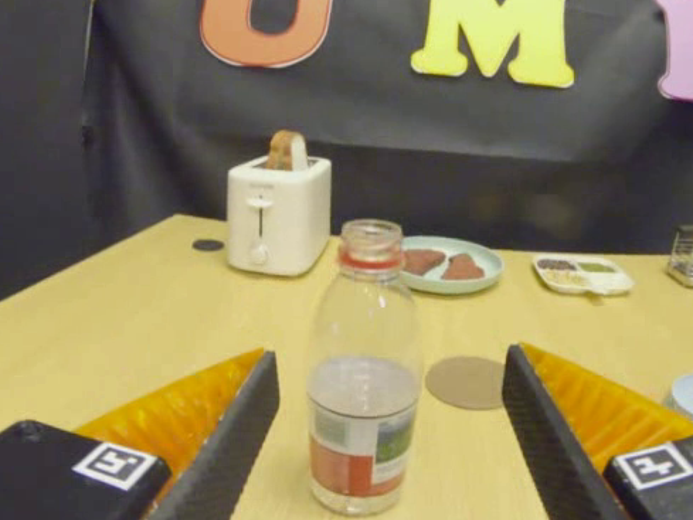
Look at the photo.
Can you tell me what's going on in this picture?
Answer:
A gripper with orange and black fingers is positioned around an open plastic bottle on a light wooden table, with a toaster, a plate of food and a small sectioned tray behind it.
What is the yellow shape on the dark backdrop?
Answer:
A letter M
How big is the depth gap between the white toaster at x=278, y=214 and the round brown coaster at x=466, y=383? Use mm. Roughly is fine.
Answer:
about 196 mm
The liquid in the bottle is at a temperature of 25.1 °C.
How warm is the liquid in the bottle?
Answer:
25.1 °C
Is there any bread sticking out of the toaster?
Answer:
Yes, there is bread sticking out of the top.
